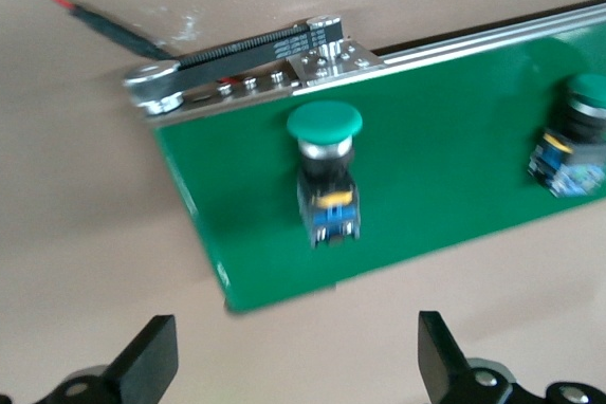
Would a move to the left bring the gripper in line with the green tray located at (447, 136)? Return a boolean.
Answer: False
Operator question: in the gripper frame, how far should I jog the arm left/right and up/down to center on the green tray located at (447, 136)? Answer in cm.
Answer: 9 cm to the right; 7 cm up.
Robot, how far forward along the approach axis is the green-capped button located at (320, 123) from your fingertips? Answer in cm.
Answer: Approx. 6 cm.
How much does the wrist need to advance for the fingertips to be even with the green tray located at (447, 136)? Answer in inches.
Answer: Approx. 4 in.
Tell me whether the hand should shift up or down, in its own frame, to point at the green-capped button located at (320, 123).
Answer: Up.
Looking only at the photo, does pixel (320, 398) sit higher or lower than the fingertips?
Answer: Lower.
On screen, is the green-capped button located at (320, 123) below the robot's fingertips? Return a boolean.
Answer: False.
